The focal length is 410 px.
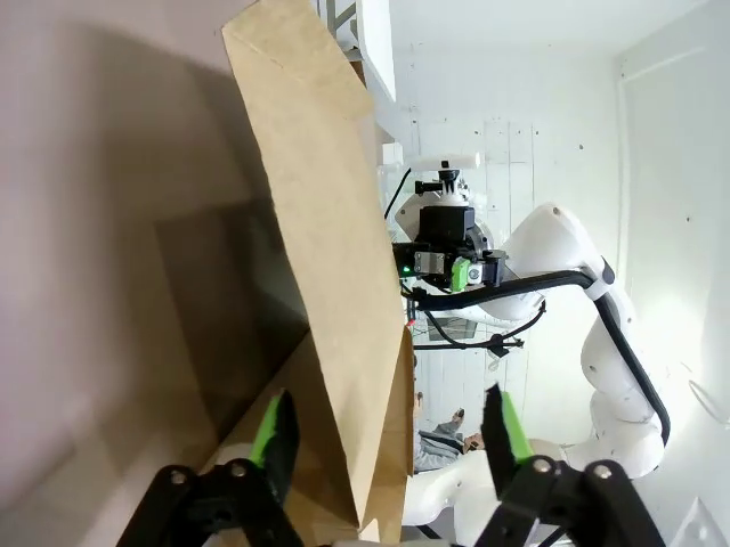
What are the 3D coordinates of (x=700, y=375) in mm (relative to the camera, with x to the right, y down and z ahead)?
(1977, 563, 1811)

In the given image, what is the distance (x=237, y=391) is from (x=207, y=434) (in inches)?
1.63

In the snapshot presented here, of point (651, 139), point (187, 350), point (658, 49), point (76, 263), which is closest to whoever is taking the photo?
point (76, 263)

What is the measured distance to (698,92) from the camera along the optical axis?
1.607 meters

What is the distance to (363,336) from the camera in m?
0.186

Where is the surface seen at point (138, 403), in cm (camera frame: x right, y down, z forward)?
(-9.4, 5.1, 14.8)

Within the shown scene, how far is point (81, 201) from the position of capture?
0.393ft

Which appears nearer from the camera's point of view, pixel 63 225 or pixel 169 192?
pixel 63 225

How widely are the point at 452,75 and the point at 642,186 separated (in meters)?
1.647

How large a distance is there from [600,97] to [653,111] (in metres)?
0.537

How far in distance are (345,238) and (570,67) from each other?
3293 mm

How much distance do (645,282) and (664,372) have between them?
27.72 inches

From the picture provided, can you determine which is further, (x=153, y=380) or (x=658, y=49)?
(x=658, y=49)

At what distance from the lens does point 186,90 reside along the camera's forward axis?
7.07 inches

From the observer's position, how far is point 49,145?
102mm

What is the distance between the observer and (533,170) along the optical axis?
9.482 feet

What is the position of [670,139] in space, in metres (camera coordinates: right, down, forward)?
(1.972, -0.907, 2.045)

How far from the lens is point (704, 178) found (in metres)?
1.738

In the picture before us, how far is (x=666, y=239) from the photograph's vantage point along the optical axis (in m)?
2.256

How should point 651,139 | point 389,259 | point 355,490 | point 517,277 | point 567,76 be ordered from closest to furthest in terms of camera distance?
point 355,490 < point 389,259 < point 517,277 < point 651,139 < point 567,76

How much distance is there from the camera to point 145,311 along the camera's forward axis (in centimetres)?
15.8

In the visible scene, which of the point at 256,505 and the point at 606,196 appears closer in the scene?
the point at 256,505

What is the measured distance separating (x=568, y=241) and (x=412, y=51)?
2810mm
